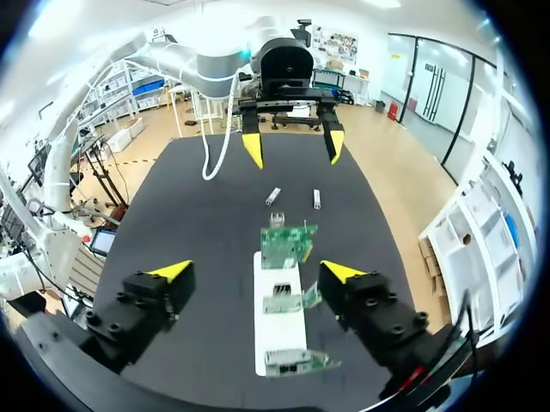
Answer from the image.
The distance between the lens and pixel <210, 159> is 542 mm.
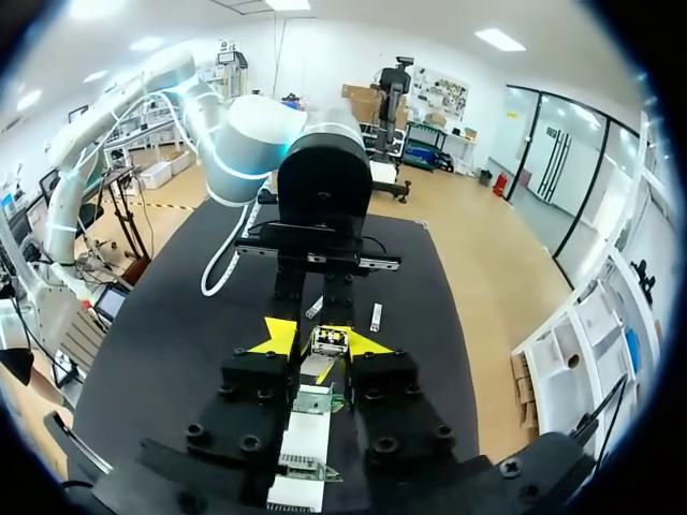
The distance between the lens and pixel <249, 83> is 3120 mm.
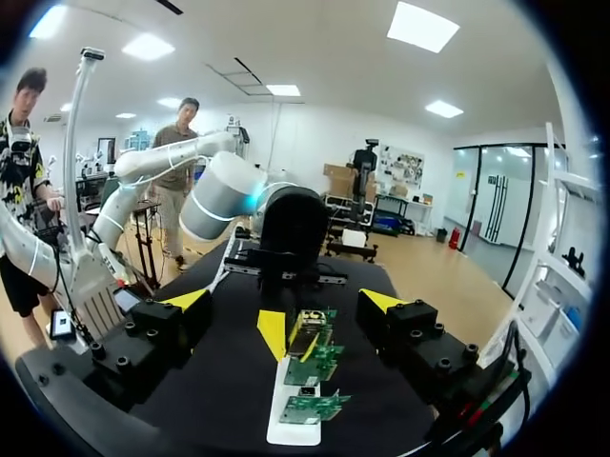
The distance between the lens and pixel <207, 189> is 324 mm.
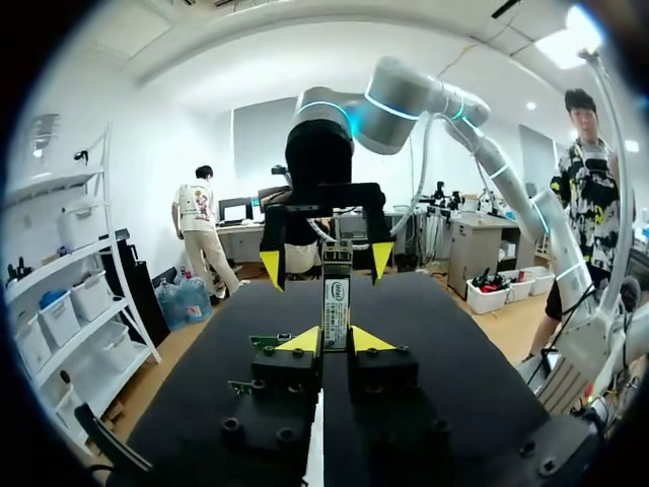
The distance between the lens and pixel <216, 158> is 2818 mm.
